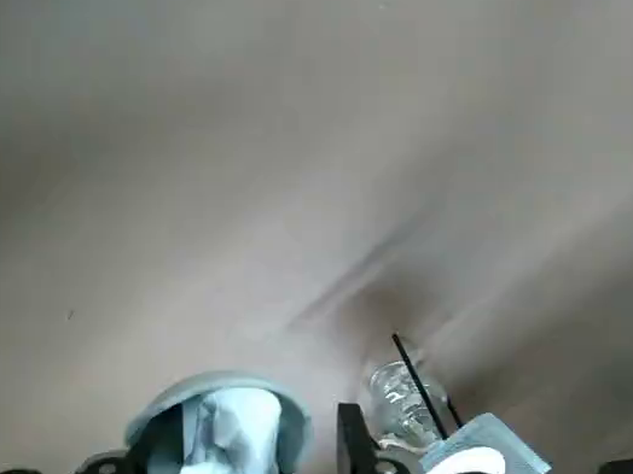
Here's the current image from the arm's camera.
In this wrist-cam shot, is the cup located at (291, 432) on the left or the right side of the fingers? right
